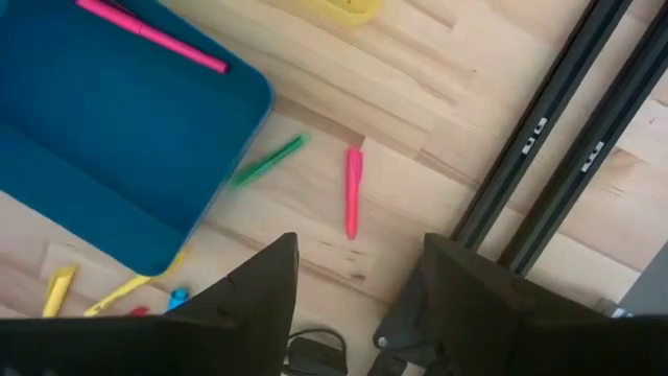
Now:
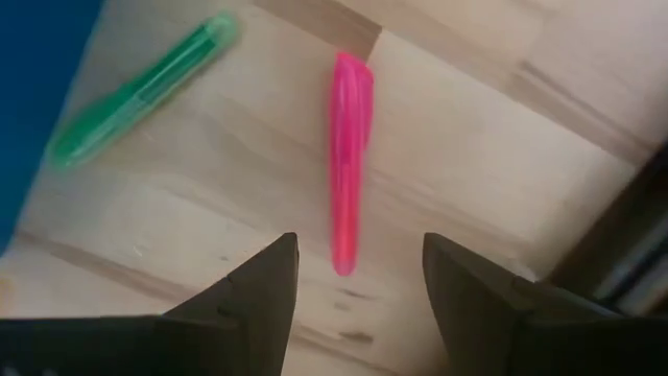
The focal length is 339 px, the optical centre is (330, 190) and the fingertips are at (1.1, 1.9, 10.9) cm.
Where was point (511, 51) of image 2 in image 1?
[416, 145]
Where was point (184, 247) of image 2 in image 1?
[276, 227]
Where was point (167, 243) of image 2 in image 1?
[269, 225]
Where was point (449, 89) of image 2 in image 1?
[393, 159]
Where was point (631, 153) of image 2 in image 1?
[473, 185]
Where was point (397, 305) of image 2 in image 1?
[379, 258]
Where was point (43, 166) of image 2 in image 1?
[224, 189]
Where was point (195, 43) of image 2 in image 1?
[296, 143]
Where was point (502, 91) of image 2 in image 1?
[415, 160]
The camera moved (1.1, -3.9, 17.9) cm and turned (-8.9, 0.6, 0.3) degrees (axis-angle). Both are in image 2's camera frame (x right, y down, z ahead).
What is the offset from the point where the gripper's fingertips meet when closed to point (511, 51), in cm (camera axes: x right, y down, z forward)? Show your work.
In image 1: (416, 145)
Lens distortion: small
Without the rotation = (416, 145) rotated by (8.9, -0.6, -0.3) degrees = (415, 90)
Shift in x = 415 - 511 = -96 px
Pixels from centre = 415 - 330 = 85 px
Depth = (focal length × move right - pixels from centre × move ahead) / shift = (339 × 1.1 - 85 × 17.9) / (-96) = (372.9 - 1521.5) / (-96) = -1148.6 / (-96) = 12.0 cm
Right of the camera = (x - centre x) × depth / focal length = (511 - 330) × 12.0 / 339 = 6.4 cm
Down from the camera = (y - centre y) × depth / focal length = (51 - 190) × 12.0 / 339 = -4.9 cm
Offset = (right, down, depth) - fingertips = (6.4, -4.9, 12.0) - (1.1, 1.9, 10.9) = (5.3, -6.8, 1.1) cm
Between the fingers? no
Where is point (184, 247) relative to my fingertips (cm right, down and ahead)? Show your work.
In image 1: (276, 227)
Lens distortion: small
Without the rotation = (276, 227) rotated by (8.9, -0.6, -0.3) degrees = (273, 174)
Shift in x = 273 - 184 = 89 px
Pixels from centre = 273 - 330 = -57 px
Depth = (focal length × move right - pixels from centre × move ahead) / shift = (339 × 1.1 - (-57) × 17.9) / 89 = (372.9 - (-1020.3)) / 89 = 1393.2 / 89 = 15.7 cm
Right of the camera = (x - centre x) × depth / focal length = (184 - 330) × 15.7 / 339 = -6.8 cm
Down from the camera = (y - centre y) × depth / focal length = (247 - 190) × 15.7 / 339 = 2.6 cm
Offset = (right, down, depth) - fingertips = (-6.8, 2.6, 15.7) - (1.1, 1.9, 10.9) = (-7.9, 0.7, 4.8) cm
Between the fingers? no
